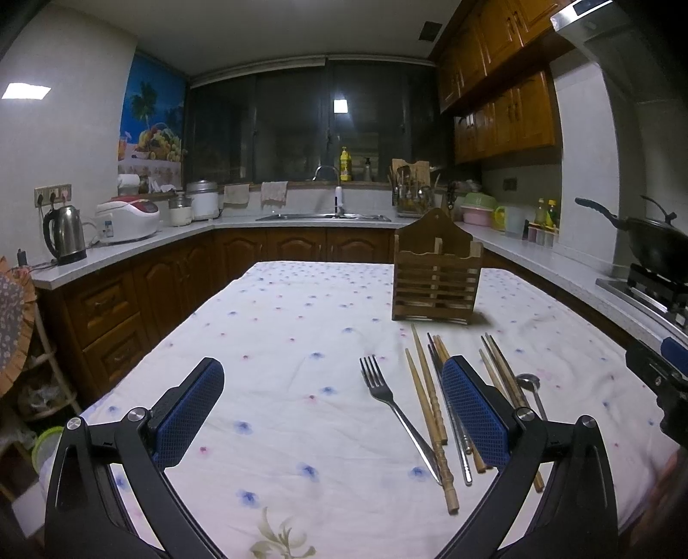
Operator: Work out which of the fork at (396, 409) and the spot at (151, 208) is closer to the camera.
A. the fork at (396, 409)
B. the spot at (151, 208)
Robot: A
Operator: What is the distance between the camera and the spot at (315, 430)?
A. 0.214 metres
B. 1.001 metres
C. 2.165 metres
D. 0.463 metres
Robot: A
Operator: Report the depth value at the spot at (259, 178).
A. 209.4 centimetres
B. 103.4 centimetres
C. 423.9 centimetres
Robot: A
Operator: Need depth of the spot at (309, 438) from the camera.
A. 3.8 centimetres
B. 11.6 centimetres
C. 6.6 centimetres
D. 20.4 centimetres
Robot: D
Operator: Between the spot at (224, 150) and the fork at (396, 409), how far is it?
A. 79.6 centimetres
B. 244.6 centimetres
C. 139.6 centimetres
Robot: B
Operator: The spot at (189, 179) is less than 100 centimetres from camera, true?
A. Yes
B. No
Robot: B
